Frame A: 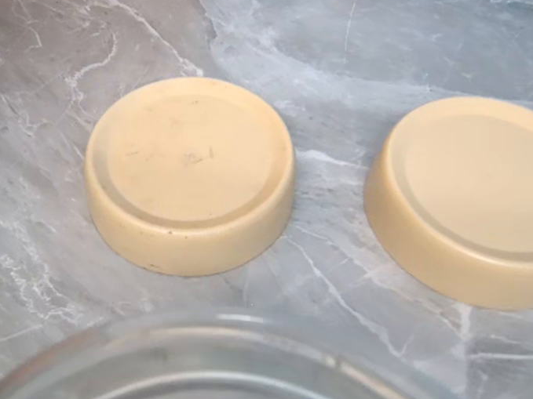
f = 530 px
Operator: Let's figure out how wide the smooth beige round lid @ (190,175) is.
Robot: 0.078 metres
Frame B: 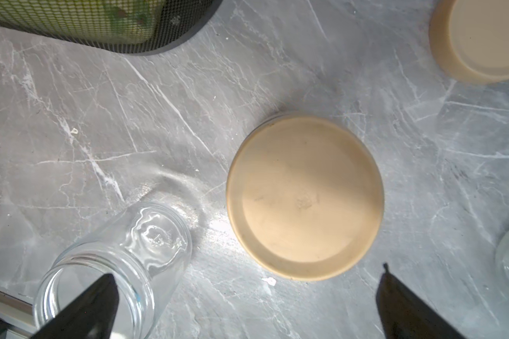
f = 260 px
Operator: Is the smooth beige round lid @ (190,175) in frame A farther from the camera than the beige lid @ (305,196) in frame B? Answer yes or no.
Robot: Yes
